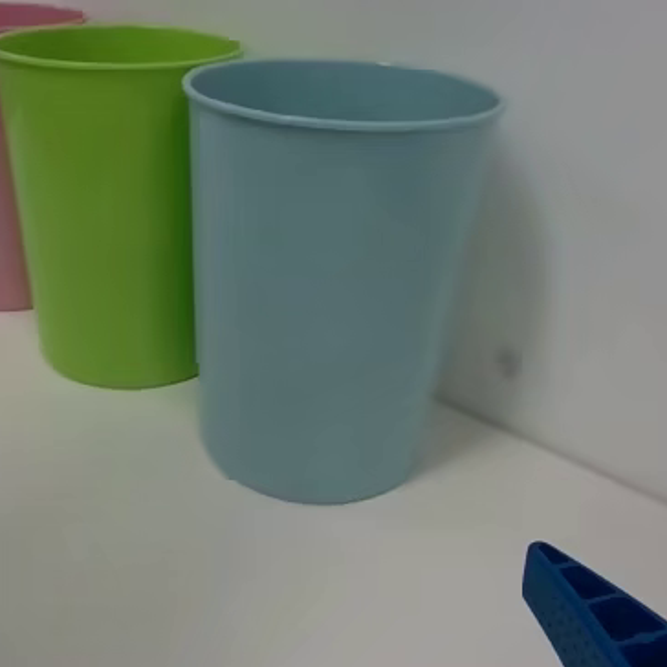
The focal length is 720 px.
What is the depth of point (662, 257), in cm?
39.3
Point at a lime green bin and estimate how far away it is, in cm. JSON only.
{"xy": [98, 145], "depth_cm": 42.2}
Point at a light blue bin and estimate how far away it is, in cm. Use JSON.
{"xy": [330, 242], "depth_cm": 33.9}
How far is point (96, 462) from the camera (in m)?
0.45
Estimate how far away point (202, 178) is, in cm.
36.3
